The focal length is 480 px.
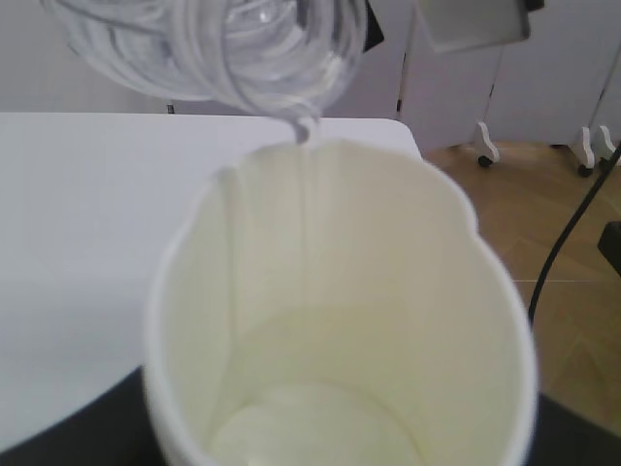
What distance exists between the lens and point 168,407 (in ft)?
0.253

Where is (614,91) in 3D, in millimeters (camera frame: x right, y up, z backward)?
(1193, 492, -1890)

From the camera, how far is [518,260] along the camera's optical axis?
1454mm

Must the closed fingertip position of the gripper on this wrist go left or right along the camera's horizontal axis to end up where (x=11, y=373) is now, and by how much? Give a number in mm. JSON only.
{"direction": "left", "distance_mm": 167}

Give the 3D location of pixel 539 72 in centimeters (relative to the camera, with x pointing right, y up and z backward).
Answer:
(86.2, 54.7, -181.9)

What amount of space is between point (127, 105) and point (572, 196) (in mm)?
1539

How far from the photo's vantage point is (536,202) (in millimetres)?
1720

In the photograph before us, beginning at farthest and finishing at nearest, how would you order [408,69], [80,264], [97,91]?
[408,69] > [97,91] > [80,264]

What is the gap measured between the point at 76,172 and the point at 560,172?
1.893 meters

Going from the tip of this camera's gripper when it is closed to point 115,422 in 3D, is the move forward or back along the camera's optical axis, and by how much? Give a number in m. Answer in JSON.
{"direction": "back", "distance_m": 0.049}

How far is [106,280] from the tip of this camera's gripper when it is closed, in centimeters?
24.8

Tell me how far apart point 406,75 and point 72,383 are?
1625mm

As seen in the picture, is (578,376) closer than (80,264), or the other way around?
(80,264)

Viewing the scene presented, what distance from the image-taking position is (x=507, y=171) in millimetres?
1890

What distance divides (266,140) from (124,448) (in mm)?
448

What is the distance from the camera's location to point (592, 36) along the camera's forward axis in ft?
5.729

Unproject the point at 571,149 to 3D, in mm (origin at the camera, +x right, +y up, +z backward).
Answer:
(1093, 282, -2023)

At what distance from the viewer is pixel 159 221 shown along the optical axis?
37.9cm

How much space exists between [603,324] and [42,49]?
4.671 ft

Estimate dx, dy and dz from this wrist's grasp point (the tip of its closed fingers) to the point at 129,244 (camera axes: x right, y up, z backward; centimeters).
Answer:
(-13.7, 1.2, -23.5)

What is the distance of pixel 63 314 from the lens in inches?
11.80

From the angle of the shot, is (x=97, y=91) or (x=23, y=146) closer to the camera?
(x=23, y=146)

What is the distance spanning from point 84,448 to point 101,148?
45.7 centimetres

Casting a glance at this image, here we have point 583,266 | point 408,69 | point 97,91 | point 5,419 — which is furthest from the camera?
point 408,69

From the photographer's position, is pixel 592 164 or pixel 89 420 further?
pixel 592 164

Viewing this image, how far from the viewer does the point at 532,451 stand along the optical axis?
62 mm

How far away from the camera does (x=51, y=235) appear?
36.3cm
